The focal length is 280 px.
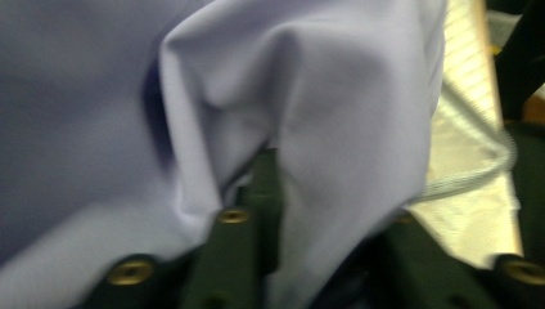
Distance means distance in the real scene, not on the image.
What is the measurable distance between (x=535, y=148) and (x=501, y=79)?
0.528 ft

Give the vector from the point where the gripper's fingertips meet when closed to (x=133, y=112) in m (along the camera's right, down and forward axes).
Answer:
(-0.069, -0.024, 0.005)

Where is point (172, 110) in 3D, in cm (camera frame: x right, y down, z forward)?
(-3.6, -1.6, 10.0)

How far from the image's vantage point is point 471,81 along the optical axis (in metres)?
0.172

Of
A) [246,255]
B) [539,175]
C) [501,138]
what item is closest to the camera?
[246,255]

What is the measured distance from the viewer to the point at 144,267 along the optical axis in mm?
58

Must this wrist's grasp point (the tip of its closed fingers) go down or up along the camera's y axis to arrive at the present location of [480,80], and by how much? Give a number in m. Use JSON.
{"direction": "up", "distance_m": 0.053}

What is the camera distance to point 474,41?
18.8 cm

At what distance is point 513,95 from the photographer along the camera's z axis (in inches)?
13.50

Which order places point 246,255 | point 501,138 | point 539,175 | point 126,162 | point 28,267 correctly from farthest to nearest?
point 539,175
point 501,138
point 126,162
point 28,267
point 246,255

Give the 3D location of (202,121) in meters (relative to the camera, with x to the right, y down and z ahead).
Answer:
(-0.025, -0.012, 0.100)

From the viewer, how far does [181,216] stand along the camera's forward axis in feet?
0.331

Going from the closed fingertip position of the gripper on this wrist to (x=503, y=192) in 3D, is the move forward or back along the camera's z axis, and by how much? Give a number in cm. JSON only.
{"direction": "forward", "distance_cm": 2.7}

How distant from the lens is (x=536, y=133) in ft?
0.764

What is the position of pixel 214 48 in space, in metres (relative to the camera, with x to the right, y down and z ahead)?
(-0.020, -0.037, 0.097)

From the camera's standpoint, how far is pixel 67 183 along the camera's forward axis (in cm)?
10.0

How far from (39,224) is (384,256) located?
0.112 metres

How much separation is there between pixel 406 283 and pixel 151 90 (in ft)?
0.378

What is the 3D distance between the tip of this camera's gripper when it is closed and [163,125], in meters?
0.058

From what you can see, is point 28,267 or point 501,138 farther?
point 501,138

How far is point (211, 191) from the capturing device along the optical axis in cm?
9.8

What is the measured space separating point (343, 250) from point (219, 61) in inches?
2.89

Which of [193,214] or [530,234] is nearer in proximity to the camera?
[193,214]

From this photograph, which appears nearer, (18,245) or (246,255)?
(246,255)

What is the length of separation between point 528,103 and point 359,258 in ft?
1.448

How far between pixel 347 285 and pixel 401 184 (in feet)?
0.098

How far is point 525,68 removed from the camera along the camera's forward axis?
0.314 m
